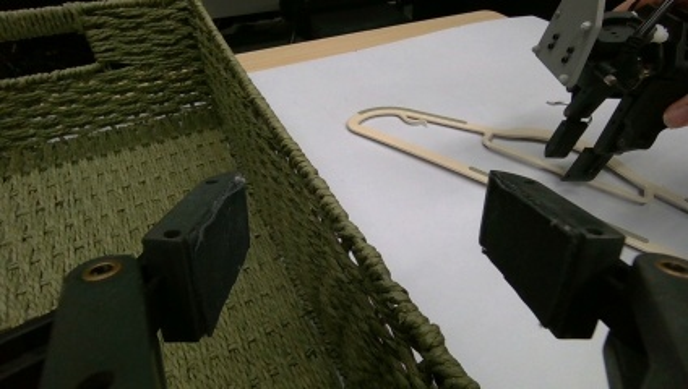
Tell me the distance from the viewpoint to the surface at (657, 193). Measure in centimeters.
about 32.9 cm
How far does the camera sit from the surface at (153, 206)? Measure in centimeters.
about 28.2 cm
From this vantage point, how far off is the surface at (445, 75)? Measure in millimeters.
about 472 mm
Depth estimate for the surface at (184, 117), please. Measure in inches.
about 14.3 in
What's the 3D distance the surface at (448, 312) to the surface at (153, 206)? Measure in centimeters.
about 23.9 cm
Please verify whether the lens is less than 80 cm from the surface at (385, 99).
yes
